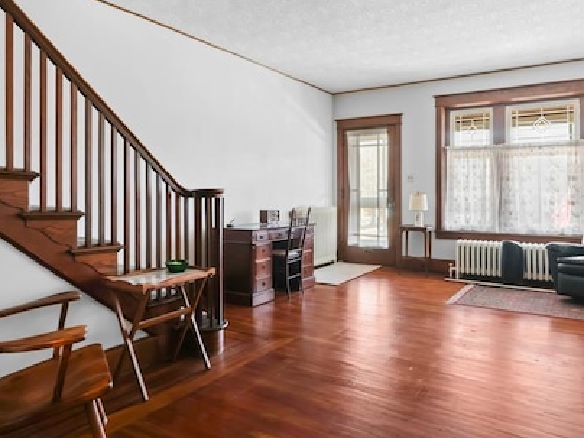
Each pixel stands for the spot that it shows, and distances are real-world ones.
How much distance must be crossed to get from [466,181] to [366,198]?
1.64m

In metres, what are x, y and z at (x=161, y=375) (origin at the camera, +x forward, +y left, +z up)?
(2.84, 0.87, -1.03)

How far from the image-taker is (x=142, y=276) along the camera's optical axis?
2743 mm

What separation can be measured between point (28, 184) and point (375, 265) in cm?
543

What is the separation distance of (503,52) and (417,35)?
4.39 ft

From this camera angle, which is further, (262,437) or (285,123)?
(285,123)

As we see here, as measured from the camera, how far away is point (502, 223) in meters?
5.73

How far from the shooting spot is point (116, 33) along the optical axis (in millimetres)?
3714

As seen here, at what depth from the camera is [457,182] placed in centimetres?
605

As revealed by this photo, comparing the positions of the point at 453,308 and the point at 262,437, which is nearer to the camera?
the point at 262,437

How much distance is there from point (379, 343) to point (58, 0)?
12.3 feet

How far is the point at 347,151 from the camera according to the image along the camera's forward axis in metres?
7.12

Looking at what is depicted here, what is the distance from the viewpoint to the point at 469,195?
19.6ft

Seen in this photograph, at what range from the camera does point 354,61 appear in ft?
17.4

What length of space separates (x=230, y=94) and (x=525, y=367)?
4.09 meters

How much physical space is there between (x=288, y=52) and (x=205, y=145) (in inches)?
60.3

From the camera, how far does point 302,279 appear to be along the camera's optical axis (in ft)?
17.3

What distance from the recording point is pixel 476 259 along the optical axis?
563 cm

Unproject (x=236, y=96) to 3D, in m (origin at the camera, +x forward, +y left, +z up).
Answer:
(5.12, 0.68, 1.54)

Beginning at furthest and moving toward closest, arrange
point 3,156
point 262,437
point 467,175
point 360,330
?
point 467,175 → point 360,330 → point 3,156 → point 262,437

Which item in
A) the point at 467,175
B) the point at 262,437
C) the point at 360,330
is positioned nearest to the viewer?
the point at 262,437

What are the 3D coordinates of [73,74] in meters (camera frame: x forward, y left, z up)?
(2.35, 1.23, 0.82)

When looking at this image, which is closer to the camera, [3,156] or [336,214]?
[3,156]
